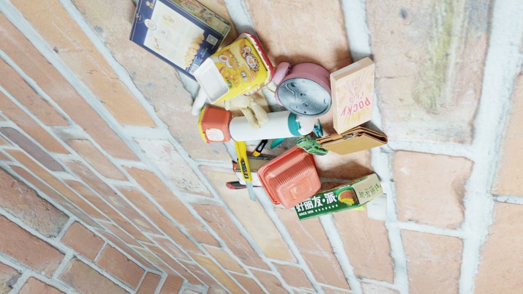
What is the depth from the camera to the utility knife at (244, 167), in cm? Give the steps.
Opposite edges: (239, 141), (251, 199)
Actual size across the view ≈ 17.0 cm
Size in pixels = √((251 − 239)² + (199 − 141)²) = 59 px
Focal length ≈ 370 px
Distance = focal length × actual size ÷ size in pixels = 370 × 17.0 ÷ 59 = 106.6 cm
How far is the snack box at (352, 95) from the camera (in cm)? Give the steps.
Opposite edges: (368, 57), (338, 133)
Actual size across the view ≈ 16.5 cm
Size in pixels = √((368 − 338)² + (133 − 57)²) = 82 px
Distance = focal length × actual size ÷ size in pixels = 370 × 16.5 ÷ 82 = 74.5 cm
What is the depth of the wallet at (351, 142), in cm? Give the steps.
Opposite edges: (323, 148), (382, 133)
Actual size across the view ≈ 14.4 cm
Size in pixels = √((382 − 323)² + (148 − 133)²) = 61 px
Distance = focal length × actual size ÷ size in pixels = 370 × 14.4 ÷ 61 = 87.3 cm
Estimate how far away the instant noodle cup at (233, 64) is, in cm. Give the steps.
Opposite edges: (202, 88), (265, 53)
Actual size across the view ≈ 14.7 cm
Size in pixels = √((265 − 202)² + (88 − 53)²) = 72 px
Distance = focal length × actual size ÷ size in pixels = 370 × 14.7 ÷ 72 = 75.5 cm
